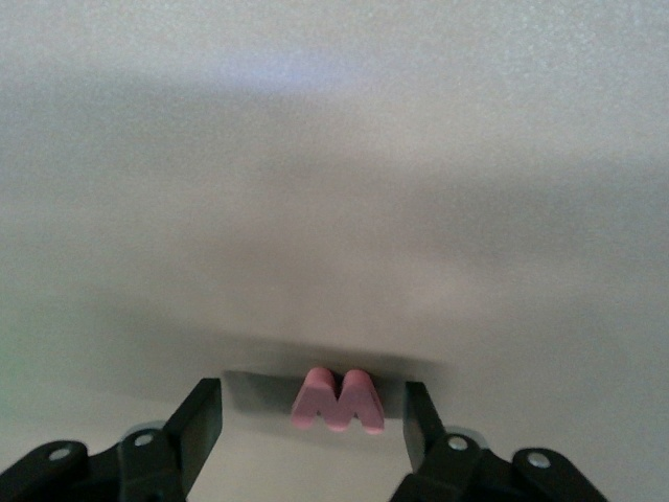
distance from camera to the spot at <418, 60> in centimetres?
10.7 centimeters
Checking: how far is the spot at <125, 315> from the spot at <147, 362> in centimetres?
2.2 centimeters
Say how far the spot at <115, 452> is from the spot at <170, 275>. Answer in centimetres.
5.6 centimeters
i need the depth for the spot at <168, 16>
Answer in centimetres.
10.7 centimeters
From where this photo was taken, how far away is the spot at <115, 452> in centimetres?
11.2 centimeters
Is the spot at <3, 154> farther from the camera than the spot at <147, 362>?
no
